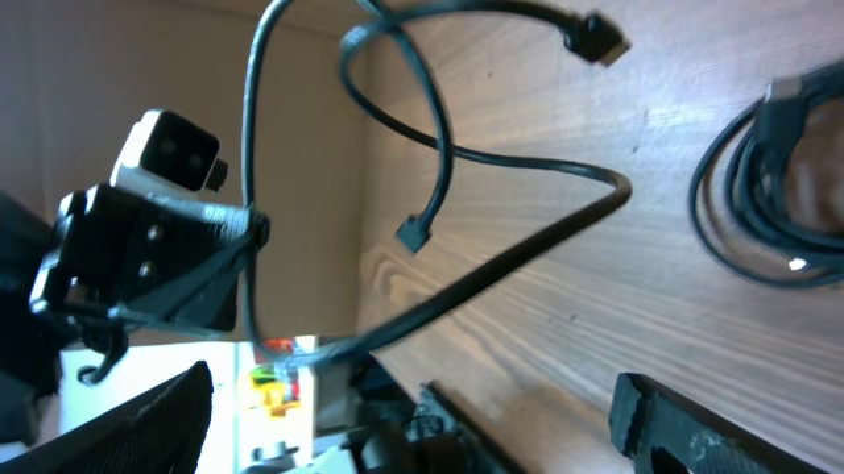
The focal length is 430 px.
Which way should the end effector shift to line up with the coil at (778, 198), left or right?

right

Advance the TCP 200 mm along its approach direction: would it remain short of the coil at (778, 198)?

no

